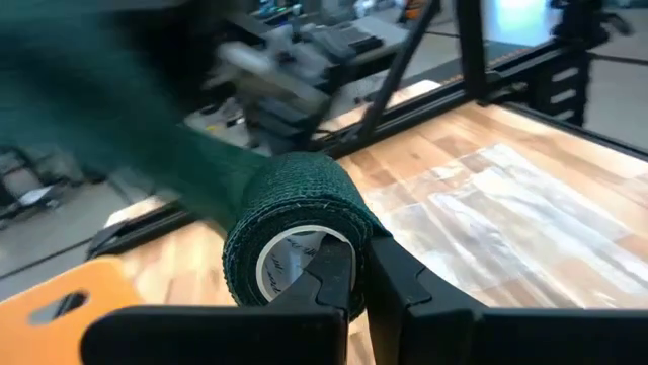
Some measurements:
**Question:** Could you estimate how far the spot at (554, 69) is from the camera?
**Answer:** 60.8 cm

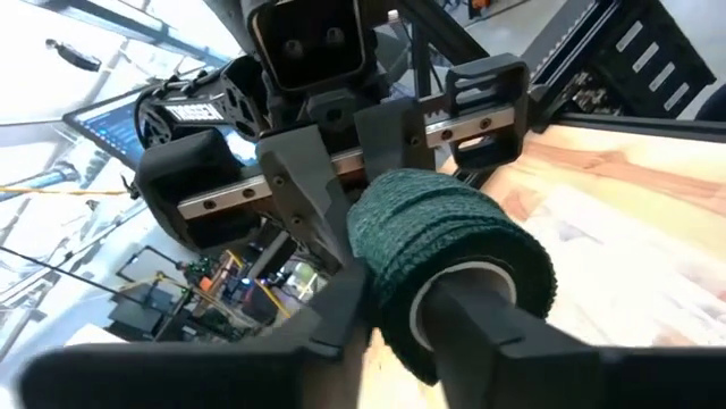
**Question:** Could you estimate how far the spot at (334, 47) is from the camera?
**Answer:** 16.9 cm

